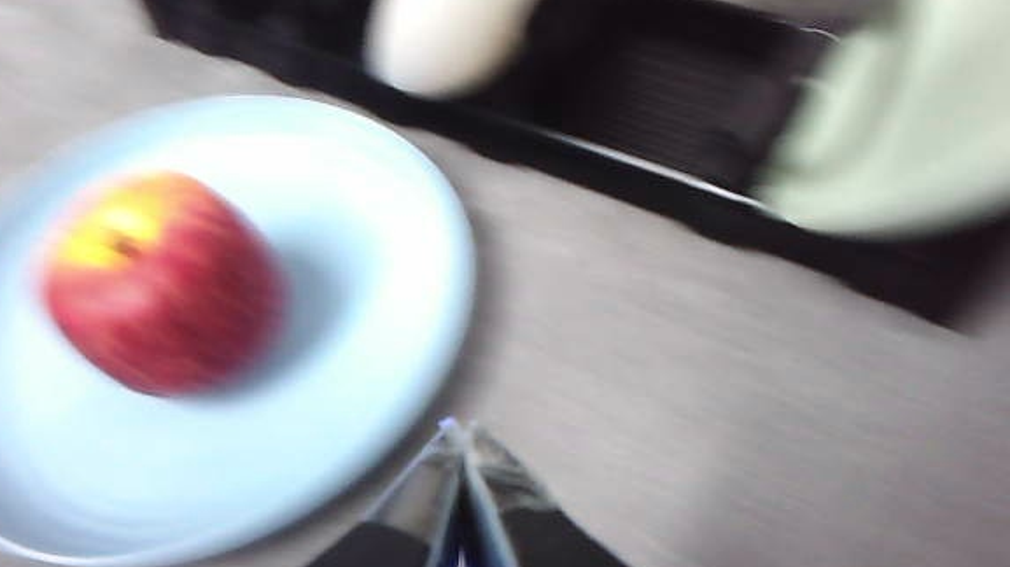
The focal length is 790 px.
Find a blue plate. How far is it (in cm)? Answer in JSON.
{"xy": [67, 466], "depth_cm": 27.2}
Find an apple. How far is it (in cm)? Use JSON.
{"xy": [163, 282], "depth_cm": 23.0}
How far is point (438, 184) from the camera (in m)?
0.306
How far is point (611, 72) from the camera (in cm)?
36.0
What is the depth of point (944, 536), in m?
0.235
